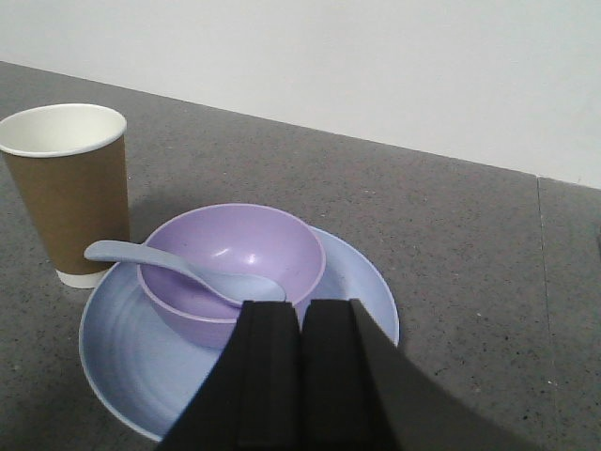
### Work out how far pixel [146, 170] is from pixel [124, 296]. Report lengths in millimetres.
about 232 mm

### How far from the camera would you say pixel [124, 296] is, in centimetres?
about 35.2 cm

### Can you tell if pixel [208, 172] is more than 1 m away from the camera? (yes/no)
no

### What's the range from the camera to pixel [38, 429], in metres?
about 0.277 m

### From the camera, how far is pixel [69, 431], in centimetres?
about 27.7 cm

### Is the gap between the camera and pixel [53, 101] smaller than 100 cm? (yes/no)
yes

